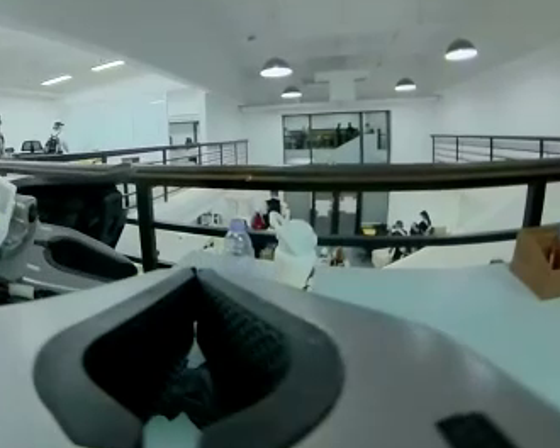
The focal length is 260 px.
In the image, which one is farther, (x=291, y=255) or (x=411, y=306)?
(x=411, y=306)

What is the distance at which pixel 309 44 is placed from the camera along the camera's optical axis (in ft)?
16.75

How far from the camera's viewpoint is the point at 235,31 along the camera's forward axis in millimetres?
4093

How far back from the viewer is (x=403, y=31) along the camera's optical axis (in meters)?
4.59

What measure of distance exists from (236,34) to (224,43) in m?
0.37

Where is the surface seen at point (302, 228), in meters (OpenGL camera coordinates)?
(0.045, -0.009, -0.531)

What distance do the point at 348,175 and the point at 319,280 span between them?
31.4 cm

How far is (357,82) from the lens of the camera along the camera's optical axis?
20.747 ft

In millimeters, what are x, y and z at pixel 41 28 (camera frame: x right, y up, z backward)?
(-1979, 1574, -1095)

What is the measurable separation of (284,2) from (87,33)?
339.7 cm

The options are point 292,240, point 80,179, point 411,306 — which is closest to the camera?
point 80,179

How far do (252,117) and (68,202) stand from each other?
23.425ft

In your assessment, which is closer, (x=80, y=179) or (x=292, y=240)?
(x=80, y=179)

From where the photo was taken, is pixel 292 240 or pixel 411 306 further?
pixel 411 306

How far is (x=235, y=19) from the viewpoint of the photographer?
12.136 ft

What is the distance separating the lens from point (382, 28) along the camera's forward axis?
445.4 centimetres

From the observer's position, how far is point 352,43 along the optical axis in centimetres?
512.0

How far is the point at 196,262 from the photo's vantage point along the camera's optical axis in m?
0.78

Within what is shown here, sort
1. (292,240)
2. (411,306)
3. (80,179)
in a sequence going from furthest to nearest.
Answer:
(411,306), (292,240), (80,179)

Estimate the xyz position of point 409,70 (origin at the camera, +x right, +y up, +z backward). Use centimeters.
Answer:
(363.9, 365.6, -589.1)

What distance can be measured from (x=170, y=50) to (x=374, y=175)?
374.2 centimetres

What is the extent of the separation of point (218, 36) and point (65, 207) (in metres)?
5.46

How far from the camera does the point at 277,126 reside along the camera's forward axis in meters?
6.91
